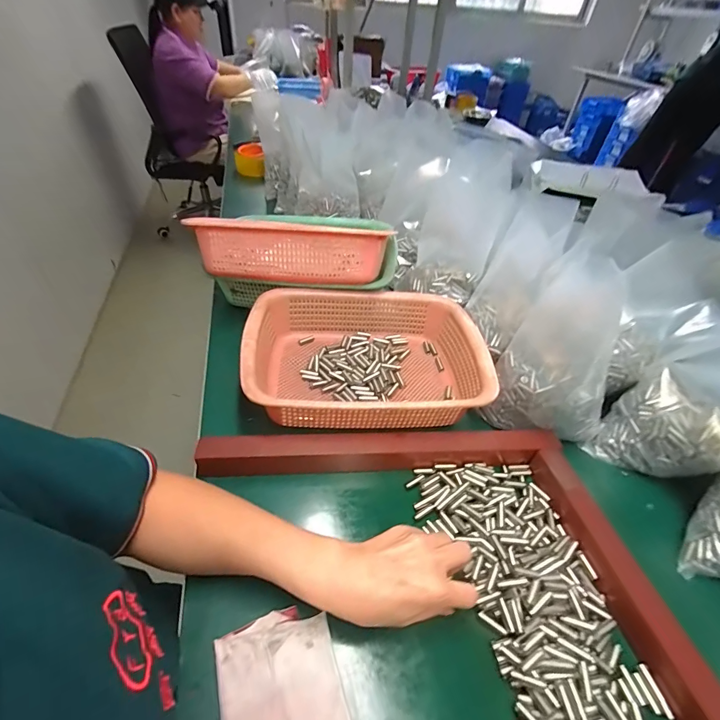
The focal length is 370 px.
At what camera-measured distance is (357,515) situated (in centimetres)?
43.4

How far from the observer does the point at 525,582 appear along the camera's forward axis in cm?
32.9

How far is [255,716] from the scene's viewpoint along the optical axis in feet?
0.862

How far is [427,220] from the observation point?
1.921ft

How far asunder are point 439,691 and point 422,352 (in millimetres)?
384

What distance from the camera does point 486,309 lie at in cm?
53.7

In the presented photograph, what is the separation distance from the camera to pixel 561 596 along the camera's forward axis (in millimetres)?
326

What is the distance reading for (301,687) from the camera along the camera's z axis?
277 mm

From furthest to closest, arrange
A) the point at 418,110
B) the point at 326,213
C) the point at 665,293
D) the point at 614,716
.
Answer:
the point at 418,110 > the point at 326,213 > the point at 665,293 > the point at 614,716

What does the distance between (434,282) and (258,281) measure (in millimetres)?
264

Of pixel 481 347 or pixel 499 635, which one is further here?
pixel 481 347

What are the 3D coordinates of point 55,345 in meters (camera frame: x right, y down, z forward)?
(-1.341, -0.064, 1.644)

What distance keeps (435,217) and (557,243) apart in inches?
7.13

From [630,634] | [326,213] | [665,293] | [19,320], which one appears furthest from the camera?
[19,320]

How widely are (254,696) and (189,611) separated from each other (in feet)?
0.271

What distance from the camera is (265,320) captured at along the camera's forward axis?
498 millimetres

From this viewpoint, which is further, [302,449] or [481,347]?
[481,347]

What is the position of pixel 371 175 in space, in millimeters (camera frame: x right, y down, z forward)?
(24, -371, 753)

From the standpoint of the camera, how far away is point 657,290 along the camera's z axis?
45.3 centimetres

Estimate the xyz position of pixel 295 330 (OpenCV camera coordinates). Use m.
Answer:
(-0.098, -0.045, 0.564)

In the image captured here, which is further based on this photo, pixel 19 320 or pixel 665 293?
pixel 19 320

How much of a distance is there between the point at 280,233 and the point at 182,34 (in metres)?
2.026

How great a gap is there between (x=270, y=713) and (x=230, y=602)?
82mm
